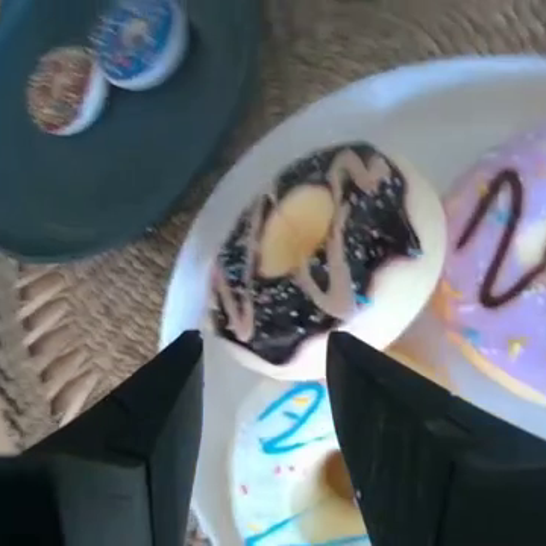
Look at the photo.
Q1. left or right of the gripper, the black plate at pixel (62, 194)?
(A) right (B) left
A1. B

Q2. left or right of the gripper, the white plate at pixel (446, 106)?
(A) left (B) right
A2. B

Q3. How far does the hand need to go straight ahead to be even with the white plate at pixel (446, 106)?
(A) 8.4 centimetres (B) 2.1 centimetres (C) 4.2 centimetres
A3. A

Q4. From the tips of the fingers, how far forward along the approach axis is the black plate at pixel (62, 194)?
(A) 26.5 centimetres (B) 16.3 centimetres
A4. B

